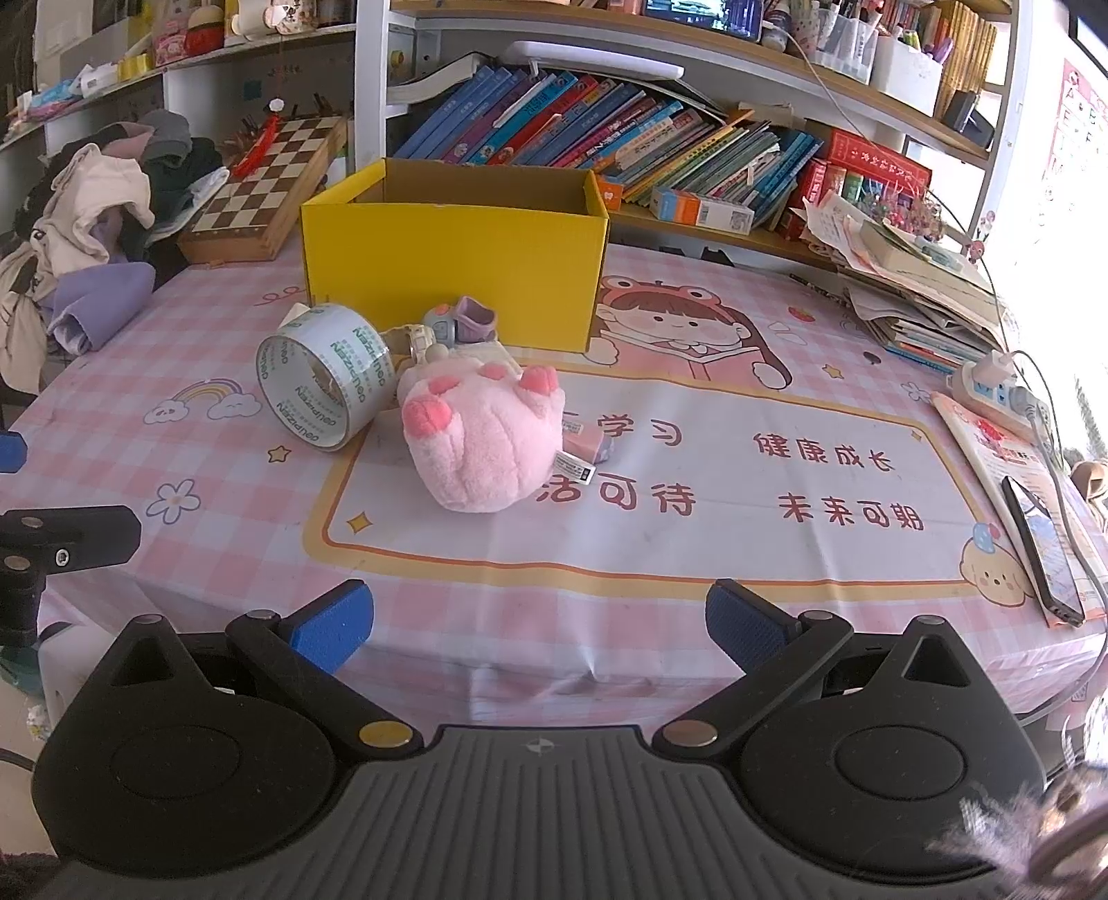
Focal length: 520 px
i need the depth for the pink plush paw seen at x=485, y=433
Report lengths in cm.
The depth of the pink plush paw seen at x=485, y=433 is 25 centimeters.
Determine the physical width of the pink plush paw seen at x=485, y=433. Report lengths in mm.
The pink plush paw seen at x=485, y=433 measures 81 millimeters across.
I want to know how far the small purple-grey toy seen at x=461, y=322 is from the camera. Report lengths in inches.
The estimated depth of the small purple-grey toy seen at x=461, y=322 from the camera is 15 inches.
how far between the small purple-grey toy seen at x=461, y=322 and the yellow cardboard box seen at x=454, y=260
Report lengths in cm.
Measured in 3D, the distance from the small purple-grey toy seen at x=461, y=322 to the yellow cardboard box seen at x=454, y=260 is 5 centimeters.
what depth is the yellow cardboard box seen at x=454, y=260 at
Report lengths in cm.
The z-distance from the camera to the yellow cardboard box seen at x=454, y=260 is 37 centimeters.
